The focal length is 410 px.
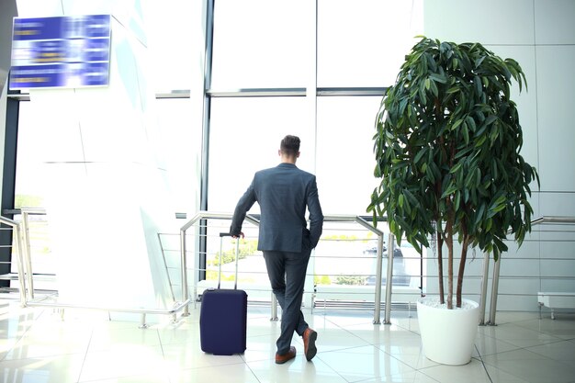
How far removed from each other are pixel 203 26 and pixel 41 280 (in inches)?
152

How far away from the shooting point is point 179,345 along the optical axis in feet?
9.95

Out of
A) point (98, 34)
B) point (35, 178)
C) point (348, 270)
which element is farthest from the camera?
point (35, 178)

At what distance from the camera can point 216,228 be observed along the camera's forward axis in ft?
16.4

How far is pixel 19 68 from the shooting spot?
11.7ft

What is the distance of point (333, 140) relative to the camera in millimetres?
4969

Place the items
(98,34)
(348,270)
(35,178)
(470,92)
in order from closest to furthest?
(470,92)
(98,34)
(348,270)
(35,178)

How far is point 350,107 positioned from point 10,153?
4.63 meters

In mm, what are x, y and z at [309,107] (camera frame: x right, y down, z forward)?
(256, -992, 4820)

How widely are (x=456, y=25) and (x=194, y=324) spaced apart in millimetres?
4163

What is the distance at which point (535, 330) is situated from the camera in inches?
142

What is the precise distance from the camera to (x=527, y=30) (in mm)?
4449

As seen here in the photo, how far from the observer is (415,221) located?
9.02 ft

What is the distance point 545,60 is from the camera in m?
4.43

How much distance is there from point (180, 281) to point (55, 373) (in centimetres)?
191

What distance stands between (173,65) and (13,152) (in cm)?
259

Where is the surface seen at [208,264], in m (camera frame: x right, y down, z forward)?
(-0.99, 0.92, 5.14)

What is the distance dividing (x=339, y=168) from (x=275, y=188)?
2.44 m

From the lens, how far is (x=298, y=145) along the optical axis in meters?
2.75

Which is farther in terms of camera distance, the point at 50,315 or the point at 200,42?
the point at 200,42

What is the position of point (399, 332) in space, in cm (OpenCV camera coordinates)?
(96, 122, 349)

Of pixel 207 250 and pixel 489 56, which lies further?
pixel 207 250

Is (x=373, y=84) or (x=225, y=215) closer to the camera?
(x=225, y=215)
